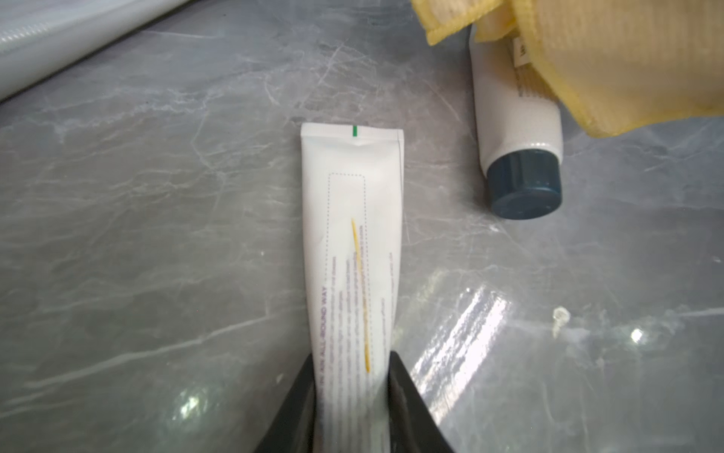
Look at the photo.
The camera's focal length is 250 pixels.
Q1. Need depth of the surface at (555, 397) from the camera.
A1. around 107 mm

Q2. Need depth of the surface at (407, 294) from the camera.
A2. around 113 mm

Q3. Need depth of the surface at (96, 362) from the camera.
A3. around 92 mm

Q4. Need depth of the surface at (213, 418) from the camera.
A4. around 91 mm

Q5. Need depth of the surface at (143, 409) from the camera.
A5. around 90 mm

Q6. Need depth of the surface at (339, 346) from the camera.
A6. around 91 mm

